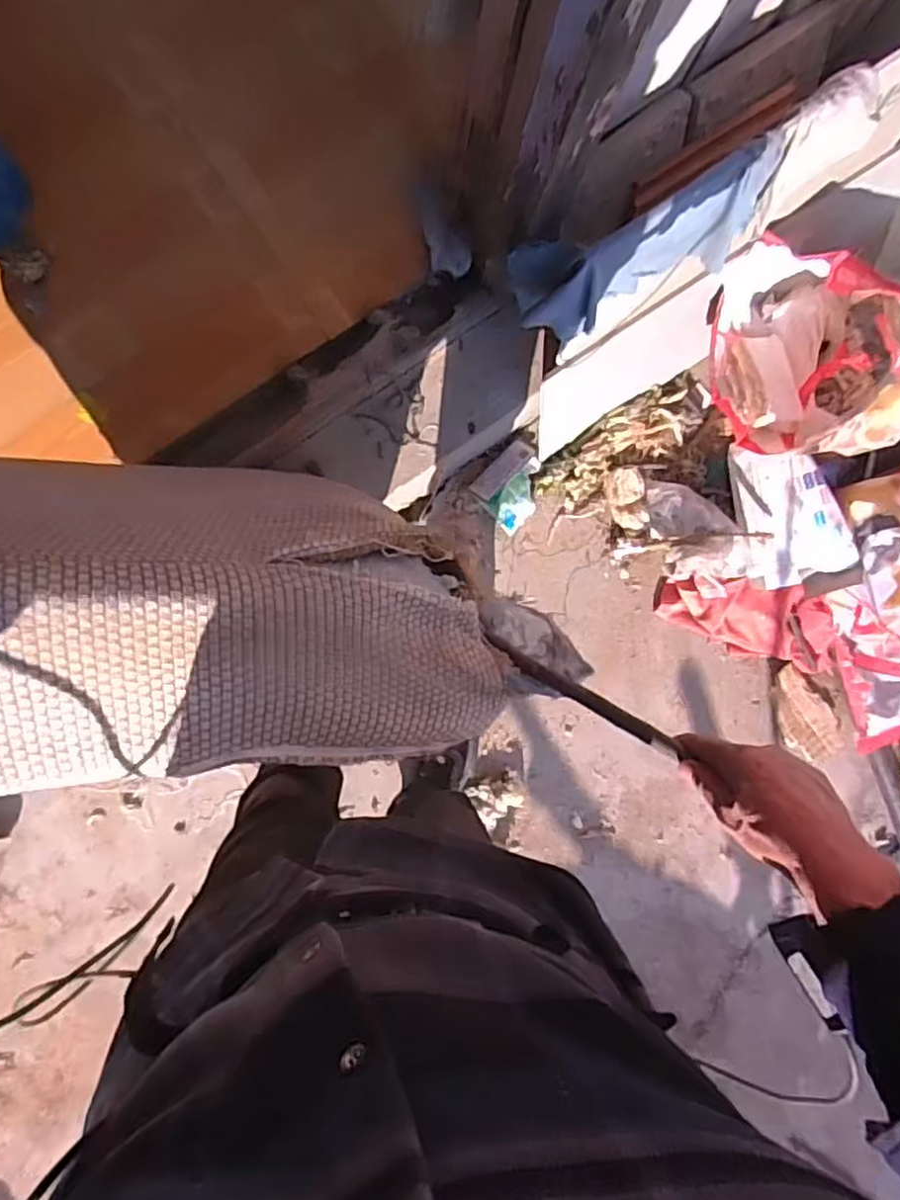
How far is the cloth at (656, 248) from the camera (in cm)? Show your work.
Edges: (507, 281), (784, 153)
Actual span ≈ 39.0 cm
Span in the image = sqrt((784 - 507)^2 + (281 - 153)^2) = 305 px
Focal length ≈ 690 px
Distance = focal length * actual span / span in the image = 690 * 39.0 / 305 = 88.2 cm
